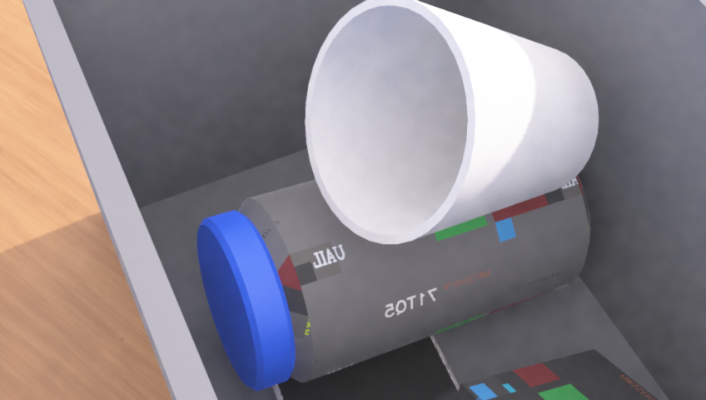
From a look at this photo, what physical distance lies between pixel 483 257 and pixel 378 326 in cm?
4.9

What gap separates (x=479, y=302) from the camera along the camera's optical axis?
0.35 m

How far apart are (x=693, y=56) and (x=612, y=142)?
0.216ft

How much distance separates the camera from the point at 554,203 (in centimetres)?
34.8

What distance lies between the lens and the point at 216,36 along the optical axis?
0.36m

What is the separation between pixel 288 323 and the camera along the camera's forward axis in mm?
310

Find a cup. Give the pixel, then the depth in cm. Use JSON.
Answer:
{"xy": [418, 120], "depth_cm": 33.1}

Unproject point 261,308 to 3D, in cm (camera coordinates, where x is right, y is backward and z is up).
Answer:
(-3.2, -30.5, -3.8)

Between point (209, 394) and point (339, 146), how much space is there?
0.441 ft

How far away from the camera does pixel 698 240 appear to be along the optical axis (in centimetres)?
31.8

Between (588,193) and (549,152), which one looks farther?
(588,193)

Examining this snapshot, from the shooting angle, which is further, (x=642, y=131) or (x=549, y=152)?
(x=642, y=131)

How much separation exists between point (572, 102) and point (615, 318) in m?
0.14

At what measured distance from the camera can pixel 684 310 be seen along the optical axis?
341mm

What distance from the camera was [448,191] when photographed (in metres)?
0.32

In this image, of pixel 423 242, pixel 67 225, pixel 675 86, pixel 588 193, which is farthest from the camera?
pixel 67 225

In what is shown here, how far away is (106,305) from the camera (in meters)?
0.40

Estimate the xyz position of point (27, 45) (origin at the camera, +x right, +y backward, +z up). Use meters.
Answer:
(-0.184, -0.495, 0.087)
